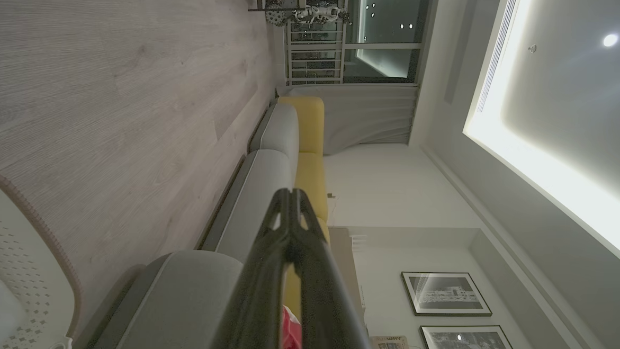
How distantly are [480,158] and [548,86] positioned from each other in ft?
3.284

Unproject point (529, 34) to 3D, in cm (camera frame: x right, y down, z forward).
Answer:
(235.4, -150.1, 271.8)

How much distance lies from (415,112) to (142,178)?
13.264ft

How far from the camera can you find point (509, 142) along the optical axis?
2.993 meters

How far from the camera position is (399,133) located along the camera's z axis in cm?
411.4

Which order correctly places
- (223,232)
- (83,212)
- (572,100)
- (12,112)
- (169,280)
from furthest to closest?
(572,100) → (223,232) → (169,280) → (83,212) → (12,112)

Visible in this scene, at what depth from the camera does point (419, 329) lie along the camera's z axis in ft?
6.948

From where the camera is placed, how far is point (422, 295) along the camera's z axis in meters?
2.361

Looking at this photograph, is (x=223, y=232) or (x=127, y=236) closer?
(x=127, y=236)

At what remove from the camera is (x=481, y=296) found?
2.377 metres

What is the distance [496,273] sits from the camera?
8.062ft

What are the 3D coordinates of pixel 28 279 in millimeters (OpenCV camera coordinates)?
(-412, 156, 342)

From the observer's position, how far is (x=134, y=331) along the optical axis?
0.521 metres

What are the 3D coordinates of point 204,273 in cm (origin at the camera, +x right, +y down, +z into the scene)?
(-27.4, 25.6, 66.2)

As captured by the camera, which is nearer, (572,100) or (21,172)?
(21,172)

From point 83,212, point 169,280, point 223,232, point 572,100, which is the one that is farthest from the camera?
point 572,100

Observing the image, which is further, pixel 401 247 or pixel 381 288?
pixel 401 247

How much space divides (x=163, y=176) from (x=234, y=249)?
16.05 inches

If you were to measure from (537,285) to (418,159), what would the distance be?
2.143 m

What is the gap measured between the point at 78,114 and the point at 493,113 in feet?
12.951

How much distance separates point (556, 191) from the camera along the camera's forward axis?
2274mm

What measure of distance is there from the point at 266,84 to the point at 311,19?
3.245 ft

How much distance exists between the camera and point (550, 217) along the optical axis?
2321 mm
